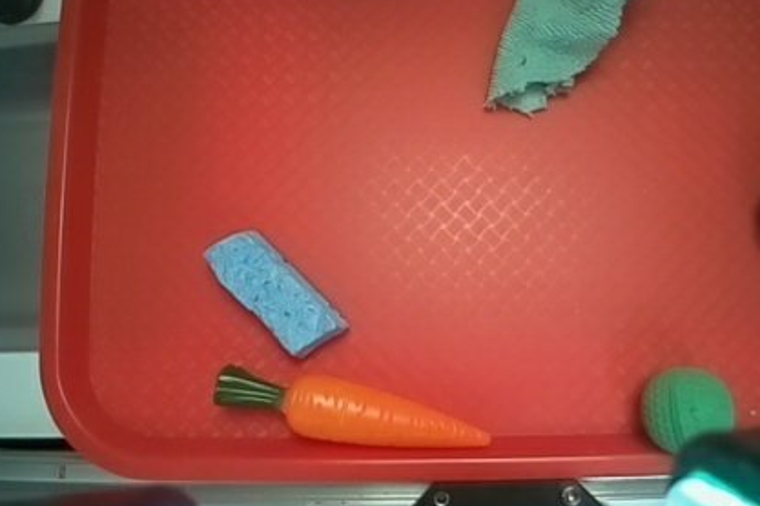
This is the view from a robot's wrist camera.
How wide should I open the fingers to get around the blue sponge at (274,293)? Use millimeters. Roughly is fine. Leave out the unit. 31
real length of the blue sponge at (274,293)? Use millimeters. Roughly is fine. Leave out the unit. 73
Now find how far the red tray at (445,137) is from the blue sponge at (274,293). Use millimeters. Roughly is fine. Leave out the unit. 122
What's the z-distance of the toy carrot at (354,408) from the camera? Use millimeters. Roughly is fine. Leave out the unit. 285
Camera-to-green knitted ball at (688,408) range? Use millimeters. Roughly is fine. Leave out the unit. 276
